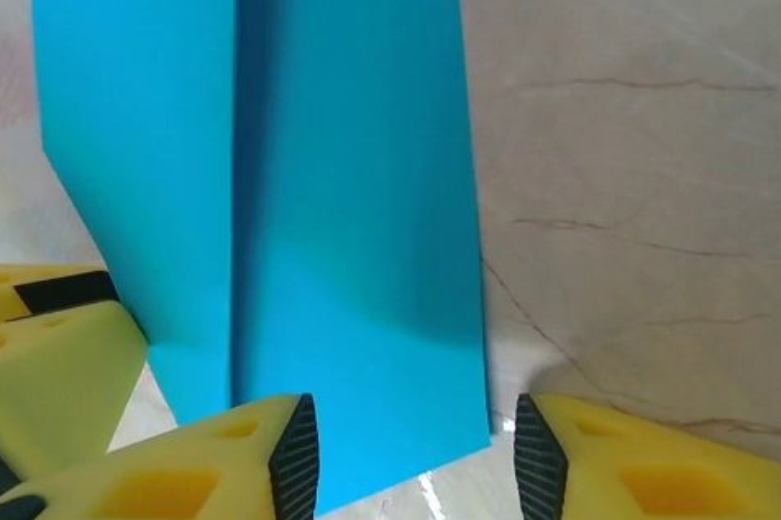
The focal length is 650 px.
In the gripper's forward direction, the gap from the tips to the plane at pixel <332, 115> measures 0.02 m.
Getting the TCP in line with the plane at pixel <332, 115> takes 0.01 m left and 0.04 m up.
